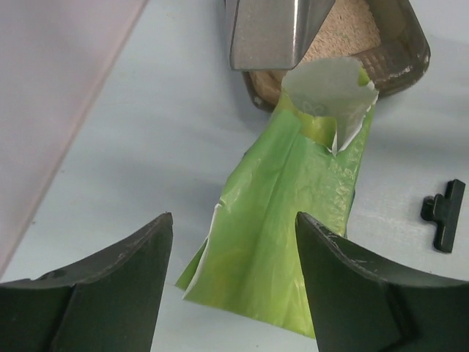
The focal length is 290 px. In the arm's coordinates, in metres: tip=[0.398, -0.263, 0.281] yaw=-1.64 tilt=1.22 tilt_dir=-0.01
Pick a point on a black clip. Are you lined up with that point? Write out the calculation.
Black clip: pixel (440, 209)
Going straight down, the gripper lands at: (237, 217)
Gap right in the image ≈ 0.234 m
Gap up in the image ≈ 0.050 m
Image right, in the arm's axes = (cos(yaw), sin(yaw)) = (cos(-1.64), sin(-1.64)) = (-0.069, -0.998)
Image up, in the arm's axes = (-sin(yaw), cos(yaw)) = (0.998, -0.069)
Move = gap right × image right + gap up × image up = 0.234 × (-0.069, -0.998) + 0.050 × (0.998, -0.069) = (0.034, -0.237) m
Goal = tip + move = (0.398, -0.263) + (0.034, -0.237) = (0.432, -0.500) m
Length of the move = √(0.034² + (-0.237)²) = 0.239 m
Lined up (within 0.02 m)? 0.239 ≥ 0.02, so no
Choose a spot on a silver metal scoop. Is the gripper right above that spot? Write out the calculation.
Silver metal scoop: pixel (272, 33)
Going straight down, the gripper lands at: (237, 217)
Gap right in the image ≈ 0.026 m
Gap up in the image ≈ 0.091 m
Image right, in the arm's axes = (cos(yaw), sin(yaw)) = (cos(-1.64), sin(-1.64)) = (-0.069, -0.998)
Image up, in the arm's axes = (-sin(yaw), cos(yaw)) = (0.998, -0.069)
Move = gap right × image right + gap up × image up = 0.026 × (-0.069, -0.998) + 0.091 × (0.998, -0.069) = (0.089, -0.032) m
Goal = tip + move = (0.398, -0.263) + (0.089, -0.032) = (0.487, -0.295) m
Length of the move = √(0.089² + (-0.032)²) = 0.095 m
Lined up (within 0.02 m)? 0.095 ≥ 0.02, so no
